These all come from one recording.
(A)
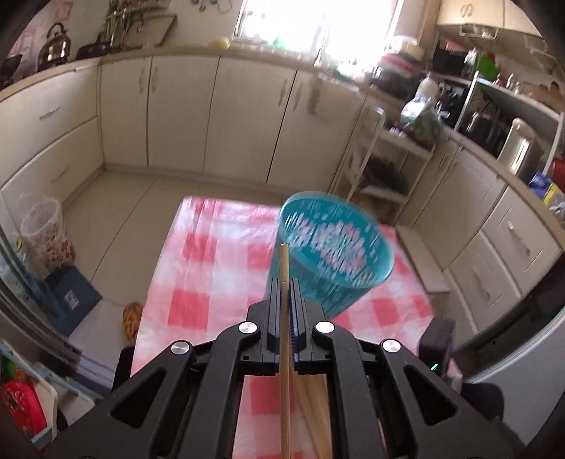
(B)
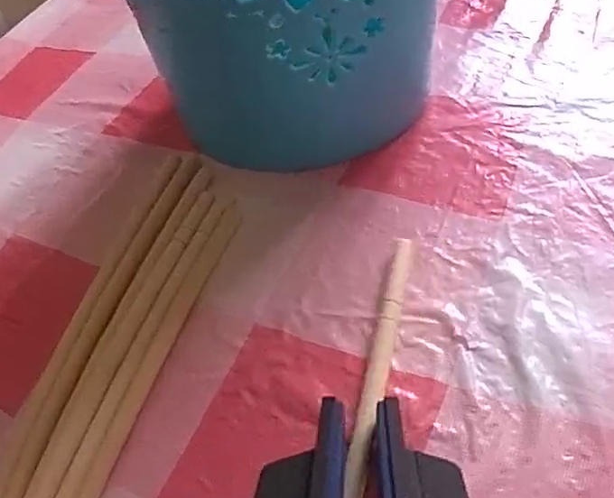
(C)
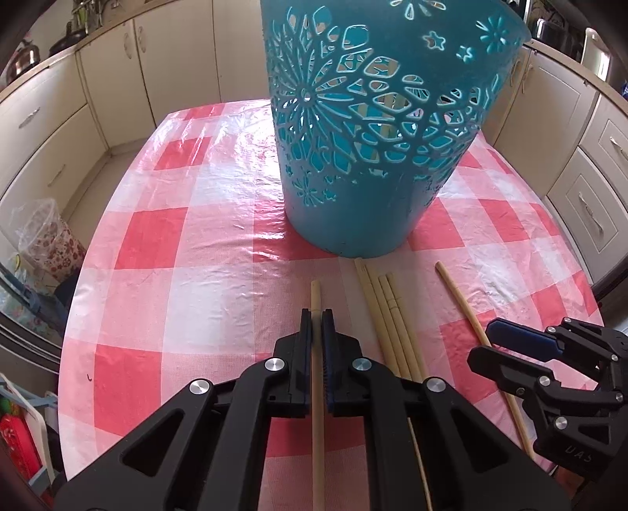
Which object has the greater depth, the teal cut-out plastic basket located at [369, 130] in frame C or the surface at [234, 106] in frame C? surface at [234, 106] in frame C
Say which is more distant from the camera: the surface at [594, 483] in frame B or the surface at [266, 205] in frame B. surface at [266, 205] in frame B
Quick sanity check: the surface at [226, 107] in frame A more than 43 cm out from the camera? yes
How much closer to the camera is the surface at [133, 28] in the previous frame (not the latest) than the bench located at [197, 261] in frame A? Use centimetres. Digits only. 9.0
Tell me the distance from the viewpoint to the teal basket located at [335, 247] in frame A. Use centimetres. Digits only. 28.8
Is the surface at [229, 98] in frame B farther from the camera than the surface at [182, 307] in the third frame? yes
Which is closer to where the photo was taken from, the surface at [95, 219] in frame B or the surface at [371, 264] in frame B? surface at [371, 264] in frame B
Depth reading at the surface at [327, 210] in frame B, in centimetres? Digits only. 16.9
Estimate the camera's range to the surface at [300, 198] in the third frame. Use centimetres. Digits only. 13.9
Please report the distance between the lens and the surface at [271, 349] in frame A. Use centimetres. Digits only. 7.2
